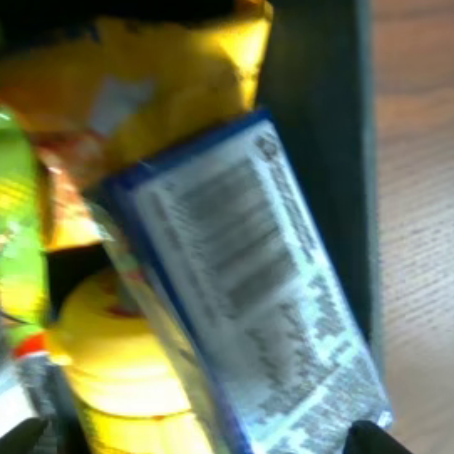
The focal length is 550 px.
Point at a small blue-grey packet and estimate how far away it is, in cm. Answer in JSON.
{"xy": [211, 238], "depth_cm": 9.8}
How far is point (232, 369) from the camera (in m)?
0.099
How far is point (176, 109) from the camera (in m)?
0.111
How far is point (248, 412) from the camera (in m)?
0.101
